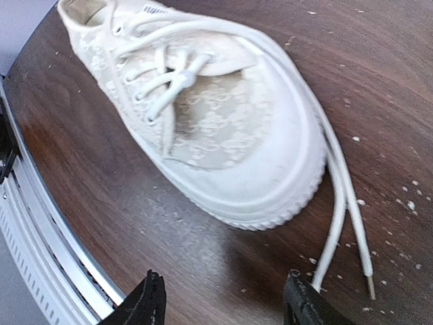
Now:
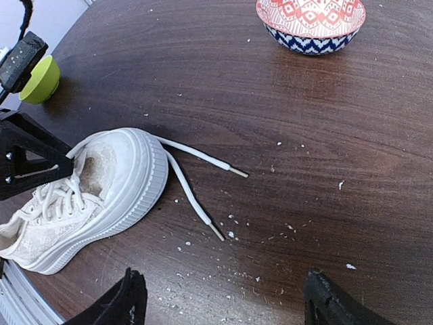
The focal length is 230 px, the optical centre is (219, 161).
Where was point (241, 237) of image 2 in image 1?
[419, 213]
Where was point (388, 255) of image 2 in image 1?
out of view
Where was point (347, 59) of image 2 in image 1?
out of view
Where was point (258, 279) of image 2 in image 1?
[417, 266]
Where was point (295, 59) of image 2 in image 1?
out of view
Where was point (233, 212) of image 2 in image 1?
[418, 180]
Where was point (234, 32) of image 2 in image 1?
out of view
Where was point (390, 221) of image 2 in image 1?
out of view
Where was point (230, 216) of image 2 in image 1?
[414, 183]
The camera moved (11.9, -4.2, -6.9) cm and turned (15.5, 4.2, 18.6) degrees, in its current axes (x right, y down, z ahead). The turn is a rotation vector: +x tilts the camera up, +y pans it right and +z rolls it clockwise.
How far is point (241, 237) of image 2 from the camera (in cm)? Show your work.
In image 1: (419, 213)
Lens distortion: too large to triangulate
Estimated depth: about 18.4 cm
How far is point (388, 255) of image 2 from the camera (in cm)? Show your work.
In image 1: out of view, so can't triangulate
Estimated depth: about 14.2 cm
